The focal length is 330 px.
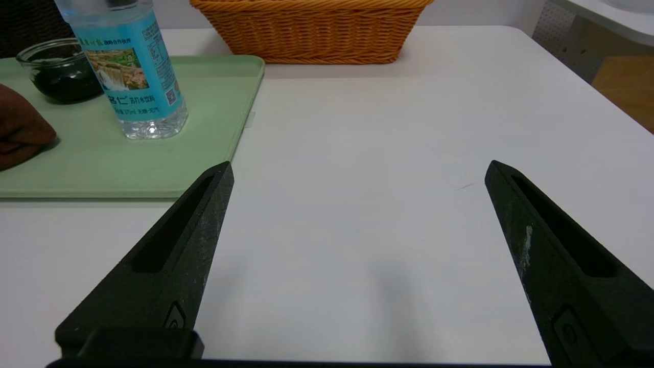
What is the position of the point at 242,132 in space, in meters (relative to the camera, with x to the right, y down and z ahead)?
(-0.088, -0.055, 0.335)

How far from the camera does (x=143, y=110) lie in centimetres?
30.1

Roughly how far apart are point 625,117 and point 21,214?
567 mm

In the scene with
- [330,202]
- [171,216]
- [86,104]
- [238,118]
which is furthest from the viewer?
[86,104]

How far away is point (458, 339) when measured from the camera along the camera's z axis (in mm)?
182

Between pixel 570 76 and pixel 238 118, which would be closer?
pixel 238 118

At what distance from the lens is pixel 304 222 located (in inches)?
9.73

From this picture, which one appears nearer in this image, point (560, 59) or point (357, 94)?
point (357, 94)

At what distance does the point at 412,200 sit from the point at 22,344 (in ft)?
0.856

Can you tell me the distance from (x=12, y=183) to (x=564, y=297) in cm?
38.5

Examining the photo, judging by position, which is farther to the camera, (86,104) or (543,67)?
(543,67)

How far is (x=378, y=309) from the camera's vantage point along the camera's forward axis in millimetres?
196

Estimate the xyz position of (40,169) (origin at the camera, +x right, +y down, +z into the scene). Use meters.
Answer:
(-0.259, -0.015, 0.293)

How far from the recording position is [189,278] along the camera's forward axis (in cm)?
8.1

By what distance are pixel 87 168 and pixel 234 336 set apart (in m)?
0.219

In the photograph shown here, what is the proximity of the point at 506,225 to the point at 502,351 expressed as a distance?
4.43 inches

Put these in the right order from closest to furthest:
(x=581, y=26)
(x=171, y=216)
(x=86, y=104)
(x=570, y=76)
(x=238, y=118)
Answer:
(x=171, y=216)
(x=238, y=118)
(x=86, y=104)
(x=570, y=76)
(x=581, y=26)

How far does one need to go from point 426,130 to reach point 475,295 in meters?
0.181

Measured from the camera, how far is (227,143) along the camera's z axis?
31.9cm

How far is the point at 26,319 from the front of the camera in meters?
0.195

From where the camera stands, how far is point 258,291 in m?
0.206

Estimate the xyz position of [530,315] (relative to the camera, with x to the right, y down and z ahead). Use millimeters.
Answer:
(117, 75, 191)

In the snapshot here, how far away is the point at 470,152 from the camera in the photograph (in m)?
0.307
